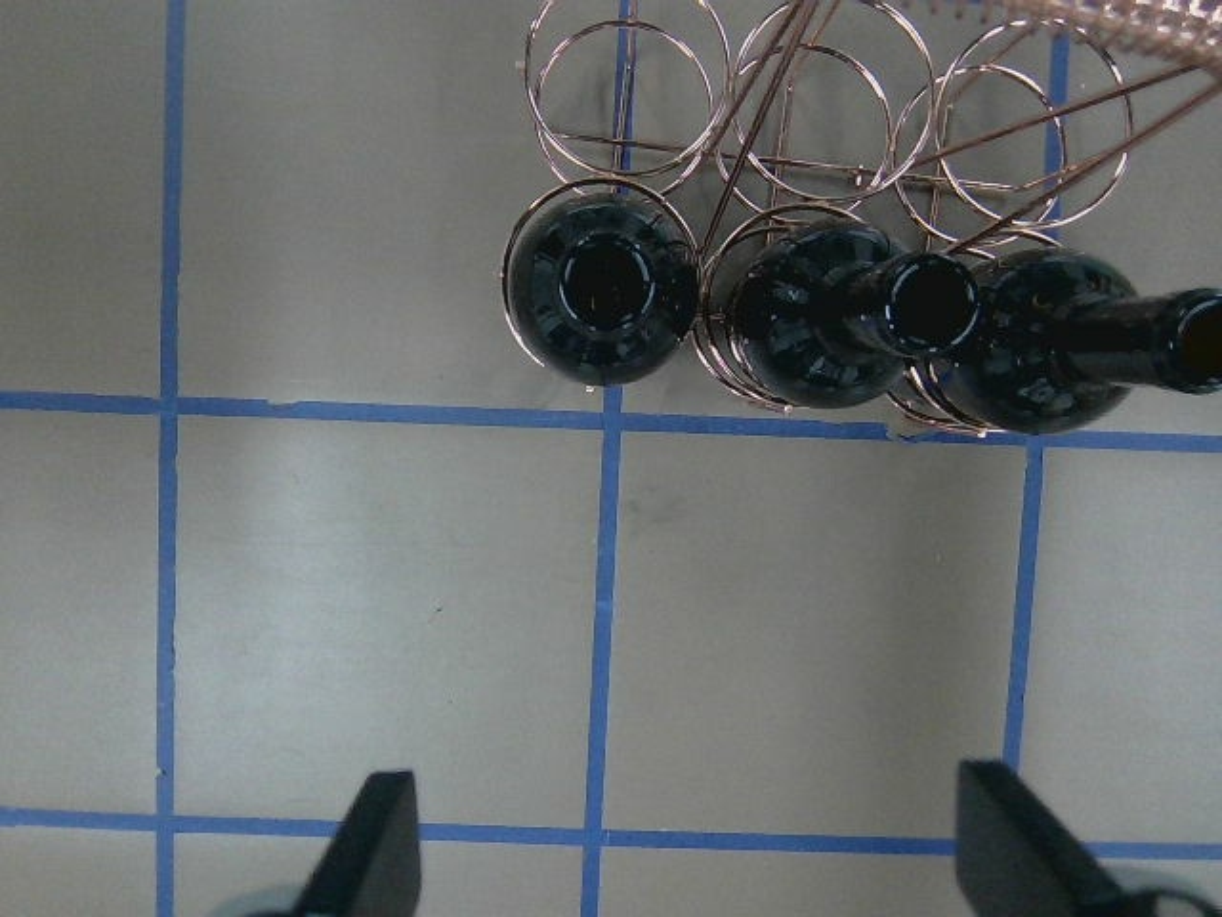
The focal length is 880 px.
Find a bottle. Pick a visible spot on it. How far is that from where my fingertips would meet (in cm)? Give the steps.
Where the fingertips would meet: pixel (682, 784), depth ≈ 16.0 cm
Bottle: pixel (1066, 335), depth ≈ 29.6 cm
Forward = object depth - fingertip depth = 29.6 - 16.0 = 13.6 cm
Right of the fingertips ≈ 13.8 cm
Down from the fingertips ≈ -9.9 cm
Straight-line distance = √(forward² + right² + down²) = √(13.6² + 13.8² + (-9.9)²) = 21.8 cm
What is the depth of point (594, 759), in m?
0.505
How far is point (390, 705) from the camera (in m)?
0.501
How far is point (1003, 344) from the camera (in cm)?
32.2
